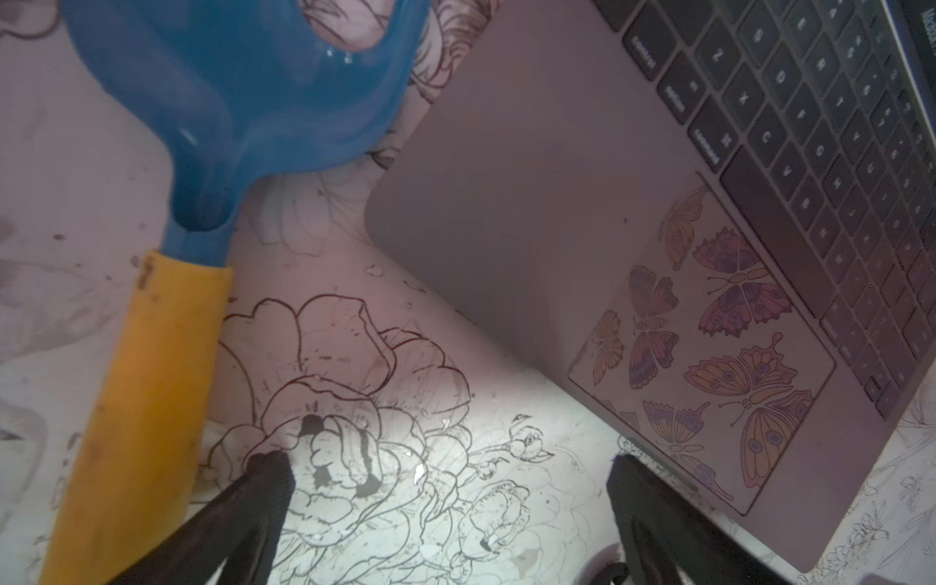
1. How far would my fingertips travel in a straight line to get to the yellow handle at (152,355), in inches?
3.1 in.
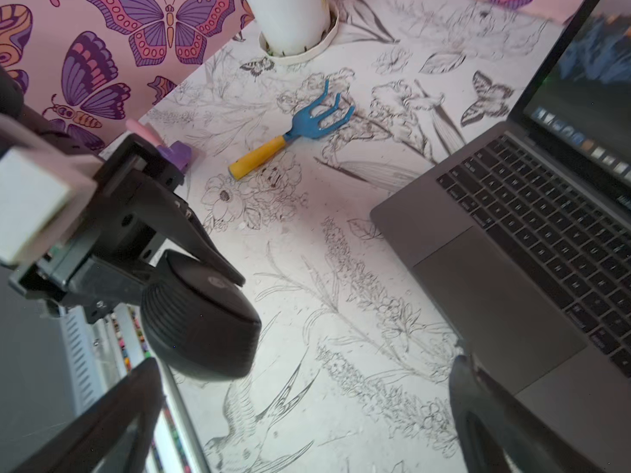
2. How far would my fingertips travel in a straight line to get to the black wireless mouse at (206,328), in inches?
1.9 in.
